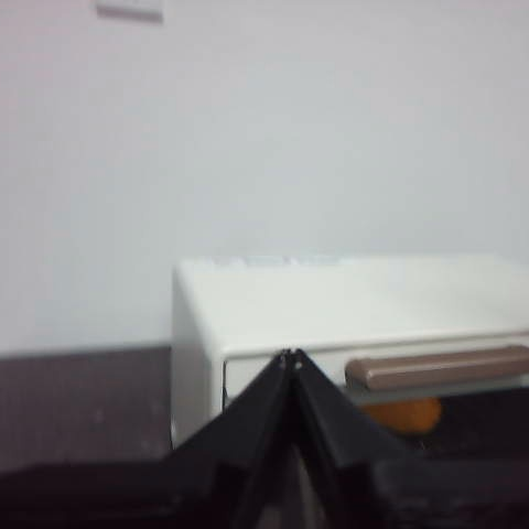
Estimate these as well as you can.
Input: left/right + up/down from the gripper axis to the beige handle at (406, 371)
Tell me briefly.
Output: It's 2.6 in right and 3.4 in down.
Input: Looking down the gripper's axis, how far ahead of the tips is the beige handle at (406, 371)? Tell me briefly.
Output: 5.6 in or so.
